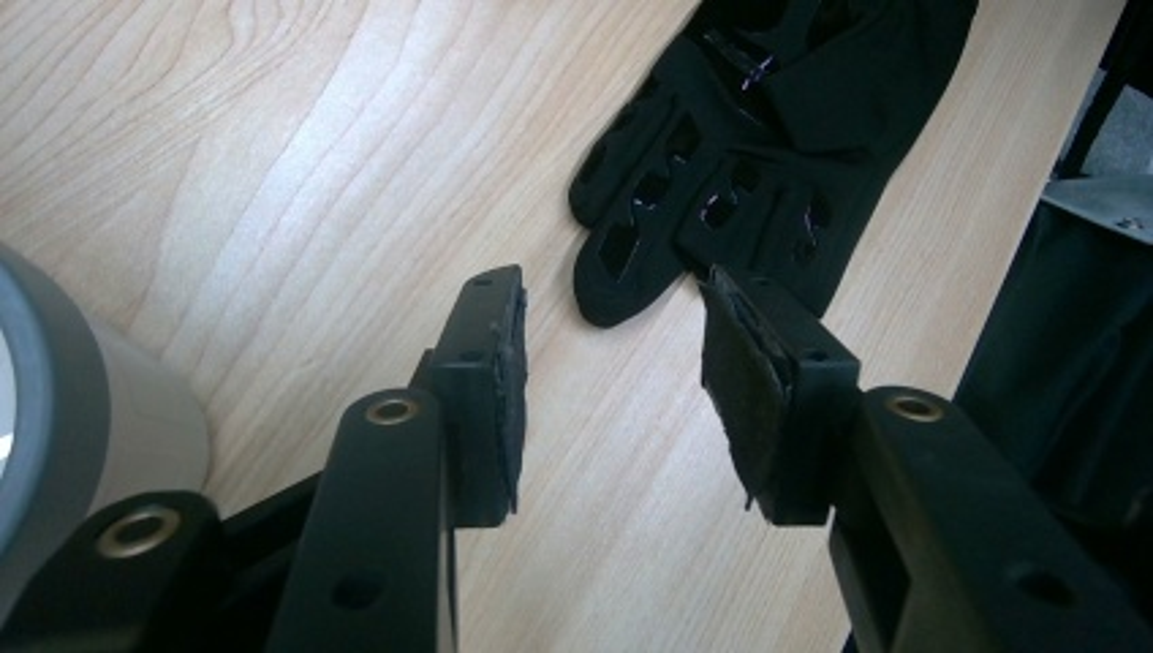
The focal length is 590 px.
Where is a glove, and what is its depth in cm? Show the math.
Pixel: (738, 167)
Opposite edges: (643, 86), (870, 209)
Size in the image = √((870 − 643)² + (209 − 86)²) = 258 px
Real size ≈ 9.6 cm
Depth = focal length × real size ÷ size in the image = 590 × 9.6 ÷ 258 = 22.0 cm
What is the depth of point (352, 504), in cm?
6.0
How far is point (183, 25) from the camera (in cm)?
18.7
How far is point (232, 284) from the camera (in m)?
0.173
